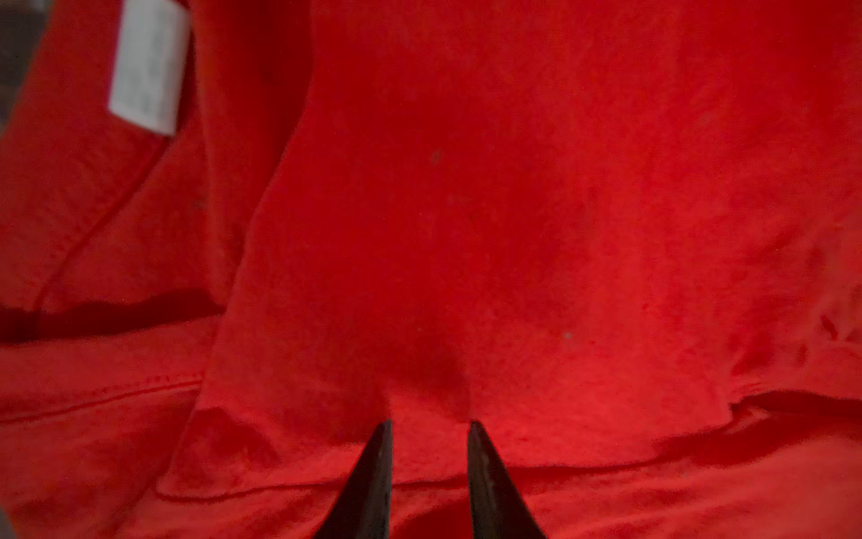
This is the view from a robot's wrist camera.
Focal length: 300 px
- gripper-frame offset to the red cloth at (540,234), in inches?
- 1.4 inches right, 2.1 inches up, 1.0 inches forward
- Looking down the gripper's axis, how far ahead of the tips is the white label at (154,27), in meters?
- about 0.021 meters
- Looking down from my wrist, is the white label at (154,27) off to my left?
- yes
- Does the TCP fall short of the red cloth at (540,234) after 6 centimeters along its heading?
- no
